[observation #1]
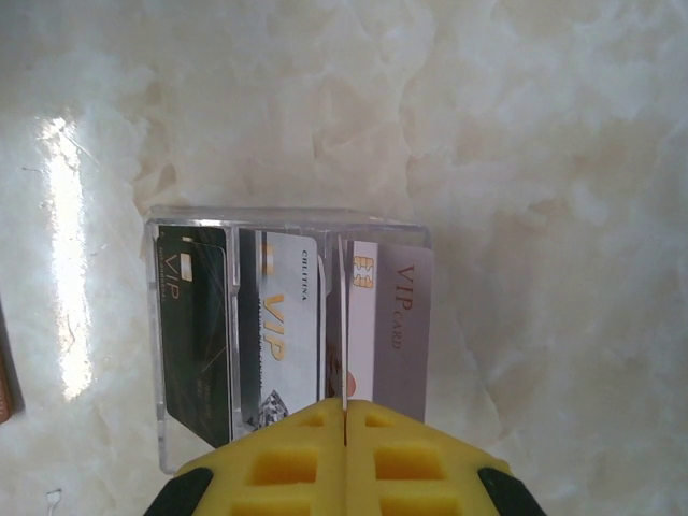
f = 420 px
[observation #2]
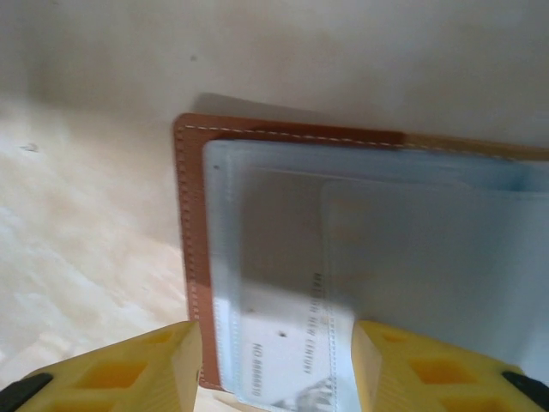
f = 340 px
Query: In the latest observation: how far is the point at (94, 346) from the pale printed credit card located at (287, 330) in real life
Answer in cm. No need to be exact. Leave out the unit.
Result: 11
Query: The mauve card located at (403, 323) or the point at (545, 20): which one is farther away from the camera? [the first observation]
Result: point at (545, 20)
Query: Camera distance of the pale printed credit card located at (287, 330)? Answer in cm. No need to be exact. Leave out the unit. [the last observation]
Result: 10
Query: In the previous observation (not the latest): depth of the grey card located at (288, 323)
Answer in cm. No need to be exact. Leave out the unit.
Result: 16
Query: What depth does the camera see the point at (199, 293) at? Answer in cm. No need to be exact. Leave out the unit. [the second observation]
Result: 12
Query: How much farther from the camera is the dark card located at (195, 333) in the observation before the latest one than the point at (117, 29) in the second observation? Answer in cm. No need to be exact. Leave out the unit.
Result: 8
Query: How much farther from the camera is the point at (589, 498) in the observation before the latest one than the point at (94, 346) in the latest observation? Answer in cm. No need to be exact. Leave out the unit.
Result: 8
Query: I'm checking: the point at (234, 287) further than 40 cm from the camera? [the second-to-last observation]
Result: No
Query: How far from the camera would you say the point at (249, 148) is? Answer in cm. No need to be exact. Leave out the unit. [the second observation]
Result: 9
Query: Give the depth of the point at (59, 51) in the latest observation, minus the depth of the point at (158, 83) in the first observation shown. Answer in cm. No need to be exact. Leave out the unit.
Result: -9
